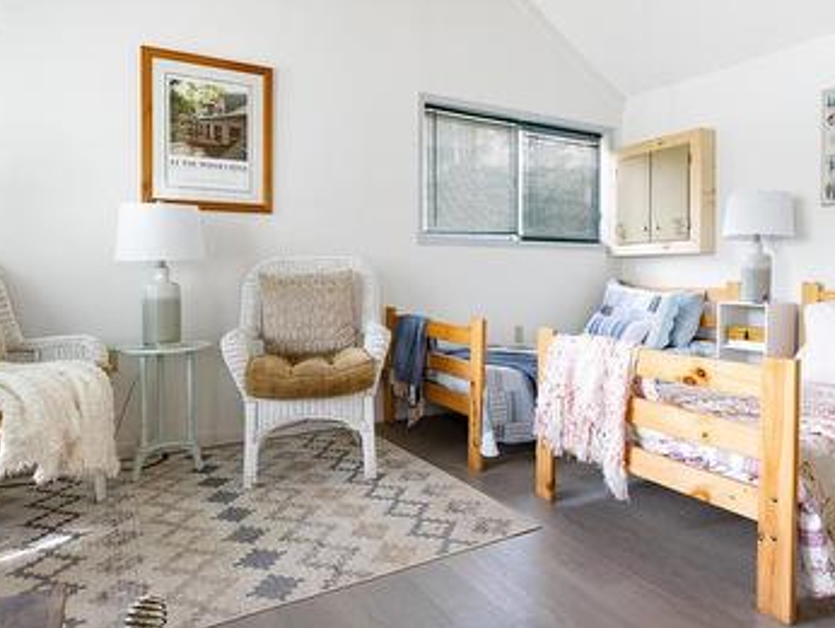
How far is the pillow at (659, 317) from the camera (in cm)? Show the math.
Opposite edges: (670, 292), (654, 349)
Actual size: about 36.5 cm
Size in the image = sqrt((670 - 654)^2 + (349 - 292)^2) = 59 px
Focal length: about 610 px
Distance from the camera = focal length * actual size / size in the image = 610 * 36.5 / 59 = 377.4 cm
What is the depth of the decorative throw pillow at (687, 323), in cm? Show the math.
Opposite edges: (693, 291), (681, 348)
Actual size: about 36.8 cm
Size in the image = sqrt((693 - 681)^2 + (348 - 291)^2) = 58 px
Distance from the camera = focal length * actual size / size in the image = 610 * 36.8 / 58 = 387.0 cm
